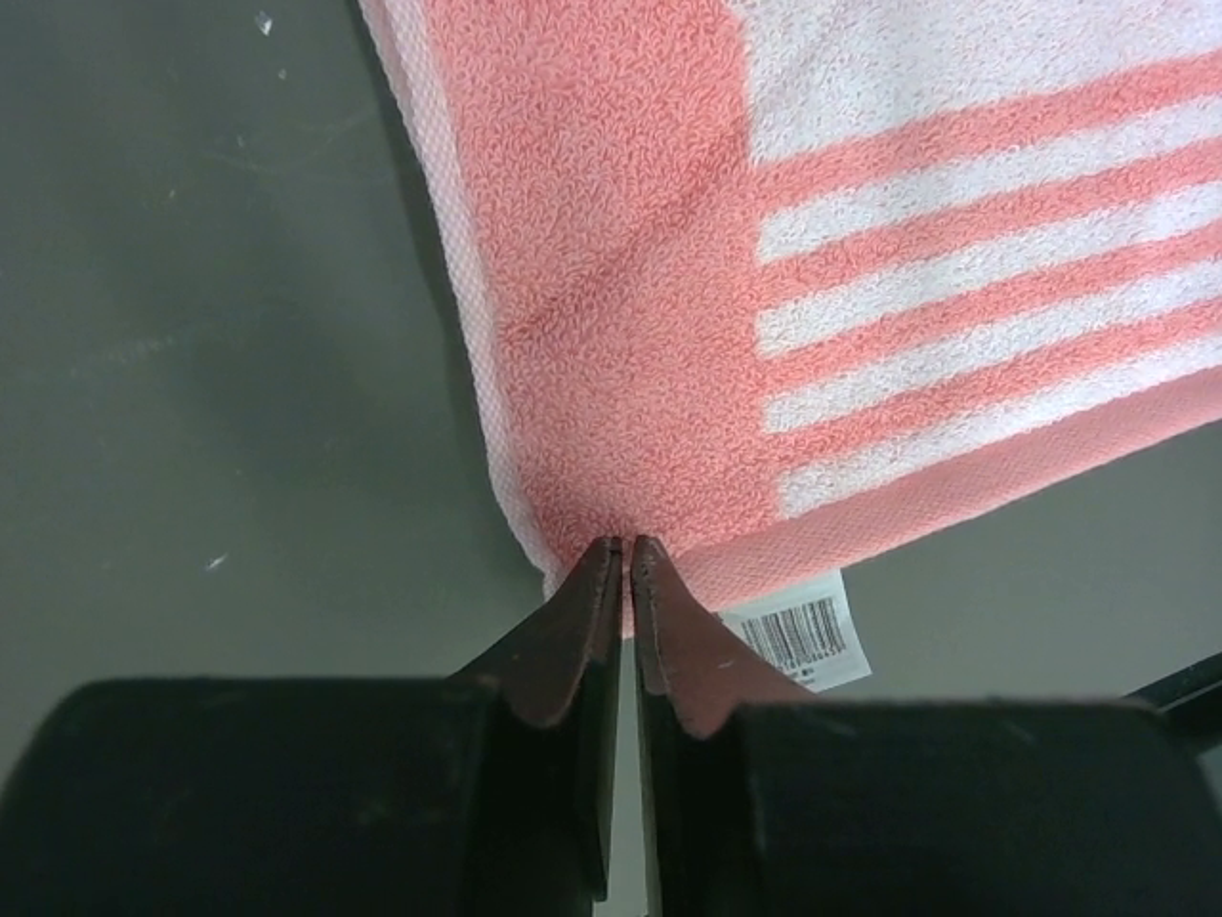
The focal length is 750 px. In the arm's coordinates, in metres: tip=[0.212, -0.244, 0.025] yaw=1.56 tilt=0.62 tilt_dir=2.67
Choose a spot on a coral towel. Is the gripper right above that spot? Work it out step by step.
Coral towel: at (821, 276)
Where the gripper would land: (612, 536)
Gap right in the picture ≈ 0.042 m
Gap up in the picture ≈ 0.053 m
Picture right, in the arm's axes = (cos(yaw), sin(yaw)) = (cos(1.56), sin(1.56)) = (0.011, 1.000)
Picture up, in the arm's axes = (-sin(yaw), cos(yaw)) = (-1.000, 0.011)
Move = gap right × picture right + gap up × picture up = 0.042 × (0.011, 1.000) + 0.053 × (-1.000, 0.011) = (-0.053, 0.043) m
Target = tip + move = (0.212, -0.244) + (-0.053, 0.043) = (0.159, -0.201) m
Distance to move = √((-0.053)² + 0.043²) = 0.068 m
Lined up (within 0.02 m)? 0.068 ≥ 0.02, so no
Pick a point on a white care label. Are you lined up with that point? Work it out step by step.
White care label: at (799, 625)
Where the gripper would land: (612, 536)
Gap right in the picture ≈ 0.047 m
Gap up in the picture ≈ -0.029 m
Picture right, in the arm's axes = (cos(yaw), sin(yaw)) = (cos(1.56), sin(1.56)) = (0.011, 1.000)
Picture up, in the arm's axes = (-sin(yaw), cos(yaw)) = (-1.000, 0.011)
Move = gap right × picture right + gap up × picture up = 0.047 × (0.011, 1.000) + (-0.029) × (-1.000, 0.011) = (0.030, 0.047) m
Target = tip + move = (0.212, -0.244) + (0.030, 0.047) = (0.242, -0.197) m
Distance to move = √(0.030² + 0.047²) = 0.056 m
Lined up (within 0.02 m)? 0.056 ≥ 0.02, so no
